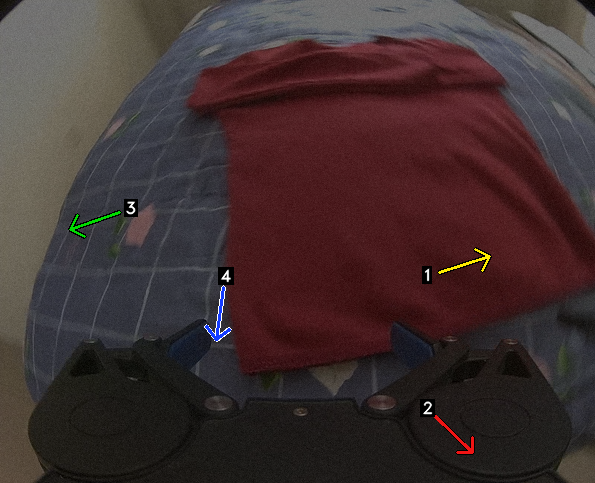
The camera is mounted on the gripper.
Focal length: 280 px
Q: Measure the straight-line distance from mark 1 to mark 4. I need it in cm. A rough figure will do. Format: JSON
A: {"value_cm": 24}
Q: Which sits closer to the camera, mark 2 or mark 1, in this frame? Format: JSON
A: {"value": "mark 2"}
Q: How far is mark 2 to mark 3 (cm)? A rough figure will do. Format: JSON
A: {"value_cm": 45}
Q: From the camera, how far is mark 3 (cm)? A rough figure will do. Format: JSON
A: {"value_cm": 29}
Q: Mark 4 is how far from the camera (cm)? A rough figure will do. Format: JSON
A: {"value_cm": 21}
